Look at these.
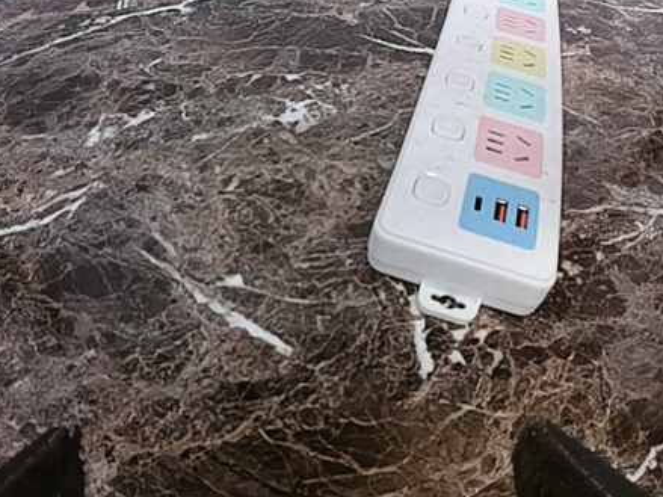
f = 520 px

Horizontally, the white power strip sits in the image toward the right.
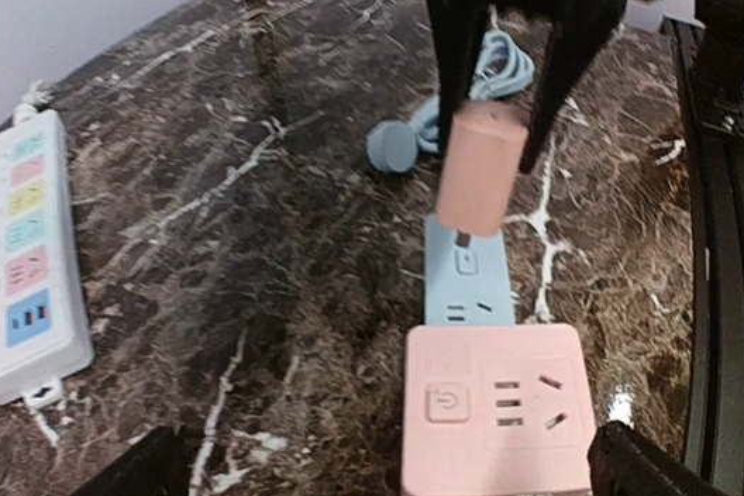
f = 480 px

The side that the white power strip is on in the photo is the left.
